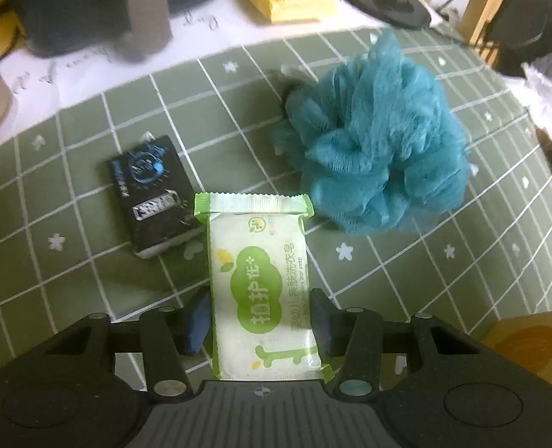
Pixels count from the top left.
Operator: Is pixel (x=117, y=267) or is the checked cloth @ (x=412, y=279) the farther one from the camera?
Robot: The checked cloth @ (x=412, y=279).
Operator: I want to know how far pixel (x=240, y=298) is from the camera. (in cm)
Robot: 14.3 cm.
Operator: How far is pixel (x=15, y=153) from where the picture was taken? (in cm)
Robot: 20.7 cm.
